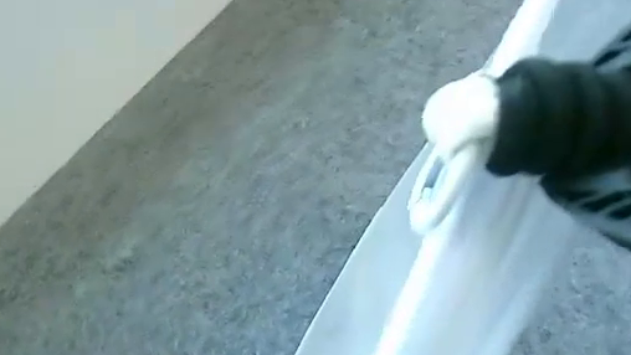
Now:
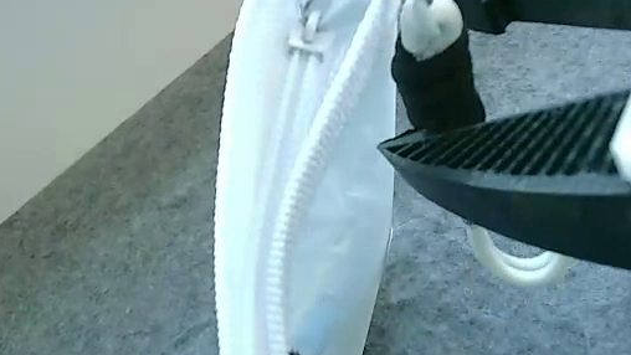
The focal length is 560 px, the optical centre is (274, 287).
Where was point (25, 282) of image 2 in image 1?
out of view
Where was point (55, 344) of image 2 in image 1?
out of view
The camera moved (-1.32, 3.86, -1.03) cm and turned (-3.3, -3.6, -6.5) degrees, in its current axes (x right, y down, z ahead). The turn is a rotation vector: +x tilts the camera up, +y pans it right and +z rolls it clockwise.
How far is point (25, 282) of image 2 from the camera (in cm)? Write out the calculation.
Same point in image 1: out of view, so can't triangulate
Depth ≈ 40.9 cm
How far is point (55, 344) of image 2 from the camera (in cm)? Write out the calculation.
Same point in image 1: out of view, so can't triangulate
Depth ≈ 37.2 cm
